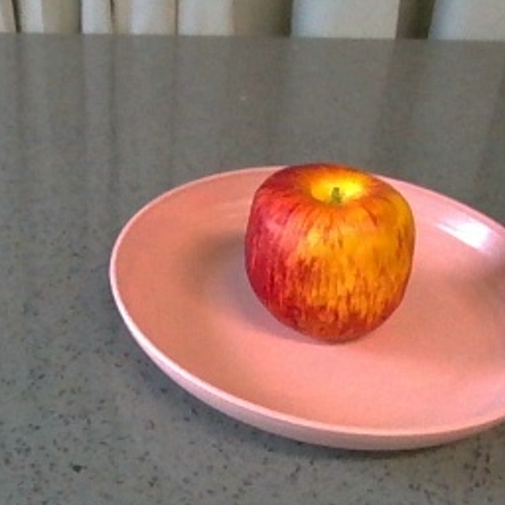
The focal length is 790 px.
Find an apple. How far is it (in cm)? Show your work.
Pixel: (332, 249)
Edge pixels: (316, 338), (340, 166)
Apparent size = √((340 − 316)² + (338 − 166)²) = 174 px
True size ≈ 7.3 cm
Depth = focal length × true size / apparent size = 790 × 7.3 / 174 = 33.1 cm
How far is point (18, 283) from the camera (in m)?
0.383
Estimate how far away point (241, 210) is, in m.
0.414
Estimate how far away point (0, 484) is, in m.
0.274
